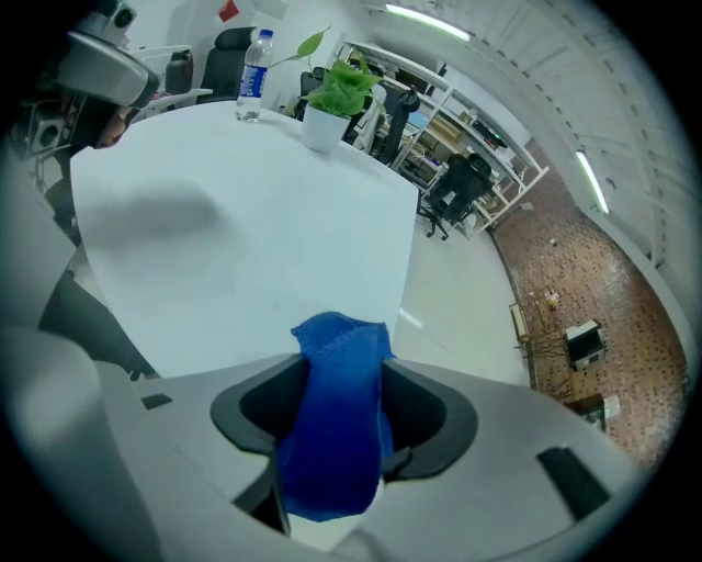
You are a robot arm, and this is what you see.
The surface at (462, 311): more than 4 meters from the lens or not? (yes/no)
No
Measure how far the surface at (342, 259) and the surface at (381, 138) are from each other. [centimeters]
171.6 centimeters
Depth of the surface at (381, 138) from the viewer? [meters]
1.293 meters
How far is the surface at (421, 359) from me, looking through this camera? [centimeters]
113.5 centimeters
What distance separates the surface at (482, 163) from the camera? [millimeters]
1233 millimeters
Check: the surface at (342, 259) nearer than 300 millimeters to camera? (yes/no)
Yes
